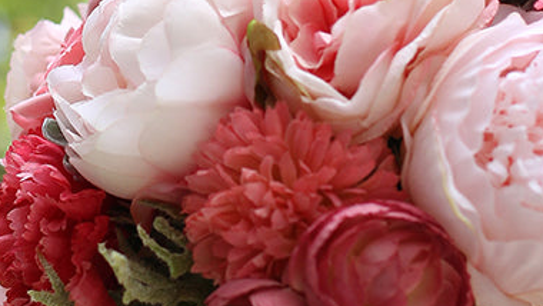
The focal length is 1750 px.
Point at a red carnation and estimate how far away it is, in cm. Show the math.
Location: (273, 189)
Opposite edges: (187, 235), (382, 140)
Span in pixels = √((382 − 187)² + (235 − 140)²) = 217 px
True span ≈ 6.7 cm
Distance from the camera = focal length × true span / span in pixels = 1750 × 6.7 / 217 = 54.0 cm
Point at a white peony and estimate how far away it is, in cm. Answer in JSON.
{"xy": [159, 59], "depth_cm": 56.2}
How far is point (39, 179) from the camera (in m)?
0.588
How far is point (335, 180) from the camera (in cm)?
53.9
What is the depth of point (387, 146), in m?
0.573
